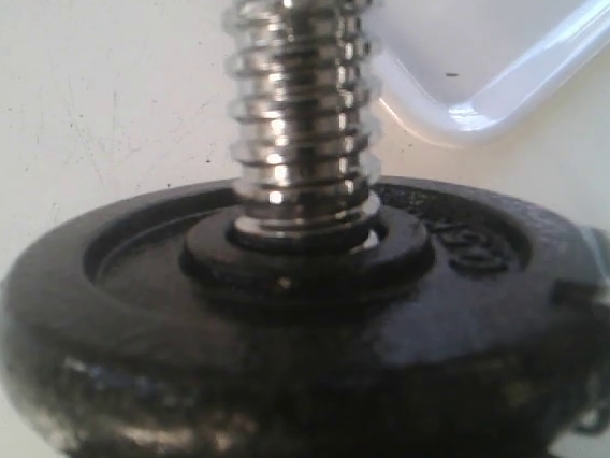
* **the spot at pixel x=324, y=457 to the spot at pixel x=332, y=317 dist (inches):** 1
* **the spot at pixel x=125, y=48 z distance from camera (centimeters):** 18
